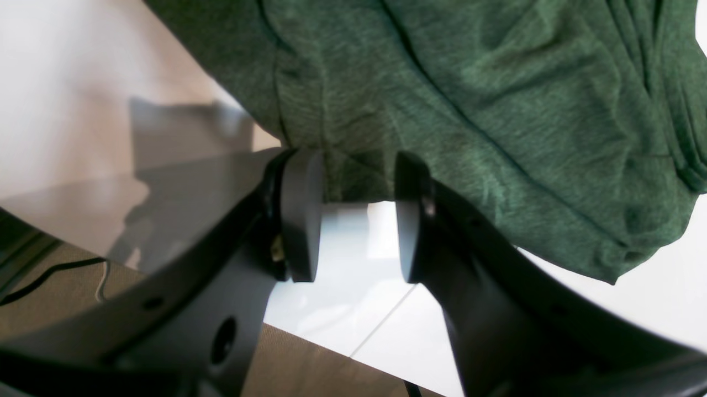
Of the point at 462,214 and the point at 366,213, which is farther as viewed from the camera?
the point at 366,213

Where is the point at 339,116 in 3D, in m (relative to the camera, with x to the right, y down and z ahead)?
(-0.006, -0.035, 0.127)

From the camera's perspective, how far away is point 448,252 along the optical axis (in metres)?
0.077

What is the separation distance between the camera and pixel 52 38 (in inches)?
4.18

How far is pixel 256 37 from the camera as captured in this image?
11.6 cm

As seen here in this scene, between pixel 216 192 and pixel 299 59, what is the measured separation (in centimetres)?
7.1

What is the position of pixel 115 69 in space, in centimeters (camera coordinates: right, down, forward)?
(-9.2, -5.0, 11.5)

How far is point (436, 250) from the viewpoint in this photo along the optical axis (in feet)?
0.271

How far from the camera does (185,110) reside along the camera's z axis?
0.415 feet

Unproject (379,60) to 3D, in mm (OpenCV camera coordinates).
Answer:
(10, -55, 119)

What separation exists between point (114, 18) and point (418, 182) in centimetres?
12.4

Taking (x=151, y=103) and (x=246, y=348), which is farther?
(x=151, y=103)

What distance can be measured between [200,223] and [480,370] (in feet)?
0.423

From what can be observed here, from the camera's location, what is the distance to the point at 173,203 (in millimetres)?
138

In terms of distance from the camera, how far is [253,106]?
0.128m

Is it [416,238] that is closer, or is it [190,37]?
[416,238]

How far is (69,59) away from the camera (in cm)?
11.0

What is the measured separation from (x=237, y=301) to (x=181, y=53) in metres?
0.102

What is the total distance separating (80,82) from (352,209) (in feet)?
0.399

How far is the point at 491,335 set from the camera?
6.4 centimetres

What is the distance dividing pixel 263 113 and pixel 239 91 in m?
0.013
